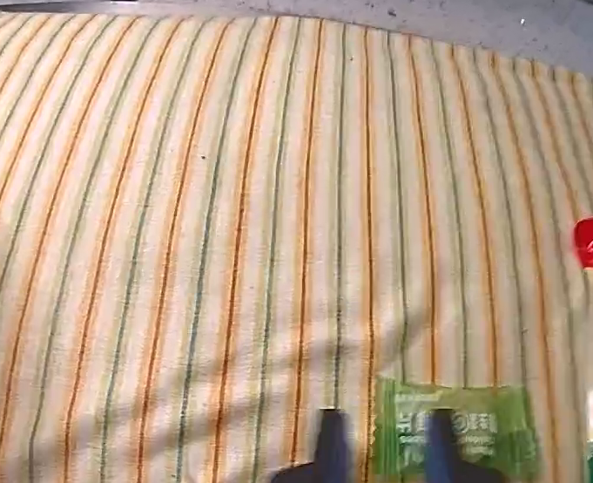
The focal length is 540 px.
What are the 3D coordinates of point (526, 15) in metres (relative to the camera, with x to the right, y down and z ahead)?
(0.131, -0.139, 0.280)

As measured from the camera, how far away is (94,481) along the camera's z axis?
4.39 inches

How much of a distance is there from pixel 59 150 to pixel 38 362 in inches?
2.56

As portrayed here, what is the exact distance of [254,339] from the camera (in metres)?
0.134

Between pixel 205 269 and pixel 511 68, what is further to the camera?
pixel 511 68

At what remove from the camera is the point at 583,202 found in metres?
0.172

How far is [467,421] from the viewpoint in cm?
12.8

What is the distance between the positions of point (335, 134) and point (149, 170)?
0.059 m

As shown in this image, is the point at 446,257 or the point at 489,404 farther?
the point at 446,257

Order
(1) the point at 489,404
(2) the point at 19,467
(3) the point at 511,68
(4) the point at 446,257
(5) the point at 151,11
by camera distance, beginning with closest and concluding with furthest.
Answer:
(2) the point at 19,467
(1) the point at 489,404
(4) the point at 446,257
(3) the point at 511,68
(5) the point at 151,11

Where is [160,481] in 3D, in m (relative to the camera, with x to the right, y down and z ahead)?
(-0.034, 0.055, 0.114)

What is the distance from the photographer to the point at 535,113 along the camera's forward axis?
19.1cm

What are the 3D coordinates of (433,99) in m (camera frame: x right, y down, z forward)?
(0.048, -0.052, 0.186)

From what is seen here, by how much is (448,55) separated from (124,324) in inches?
6.28

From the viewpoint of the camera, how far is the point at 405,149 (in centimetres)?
17.1

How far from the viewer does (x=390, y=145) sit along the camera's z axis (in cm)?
17.0

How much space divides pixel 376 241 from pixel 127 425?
0.084 m

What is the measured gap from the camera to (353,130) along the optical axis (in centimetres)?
17.2

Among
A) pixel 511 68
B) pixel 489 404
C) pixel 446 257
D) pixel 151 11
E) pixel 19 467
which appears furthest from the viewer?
pixel 151 11

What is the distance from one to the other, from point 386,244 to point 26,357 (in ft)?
0.339

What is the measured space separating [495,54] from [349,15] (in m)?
0.078

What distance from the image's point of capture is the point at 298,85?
0.587 ft
